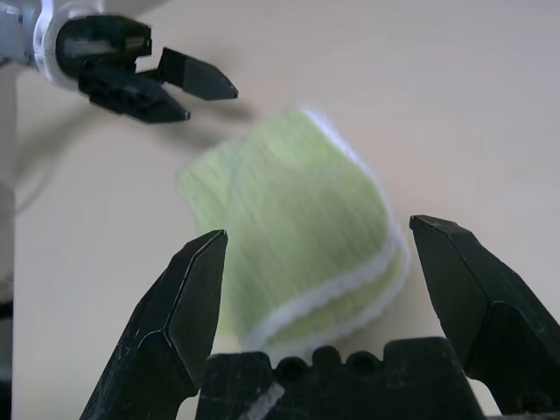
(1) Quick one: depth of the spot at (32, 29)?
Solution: 0.242 m.
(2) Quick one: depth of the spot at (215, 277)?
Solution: 0.112 m.
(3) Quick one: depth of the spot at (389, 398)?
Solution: 0.055 m.
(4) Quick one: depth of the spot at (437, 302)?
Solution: 0.103 m.
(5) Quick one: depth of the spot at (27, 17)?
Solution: 0.242 m.
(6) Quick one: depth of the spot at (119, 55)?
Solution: 0.255 m.
